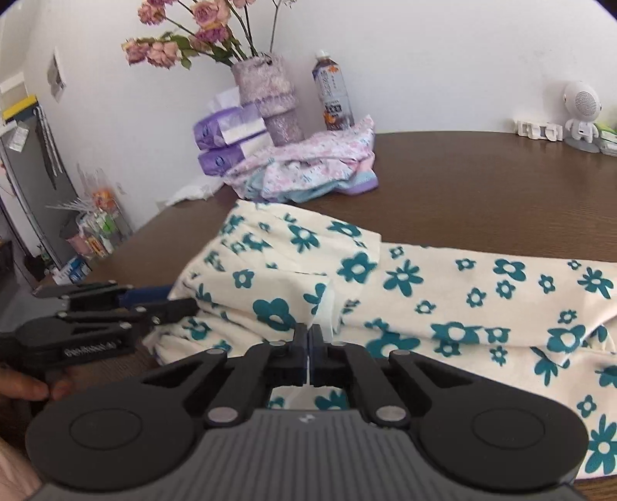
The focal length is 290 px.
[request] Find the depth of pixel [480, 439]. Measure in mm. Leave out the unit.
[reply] 42
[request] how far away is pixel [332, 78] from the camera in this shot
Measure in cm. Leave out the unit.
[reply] 51.3
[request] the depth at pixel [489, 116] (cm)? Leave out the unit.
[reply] 45.2
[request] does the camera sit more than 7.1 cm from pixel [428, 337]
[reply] Yes
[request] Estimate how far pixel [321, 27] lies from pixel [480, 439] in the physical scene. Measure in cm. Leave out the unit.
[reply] 71.5
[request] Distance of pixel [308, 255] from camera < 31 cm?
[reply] Yes
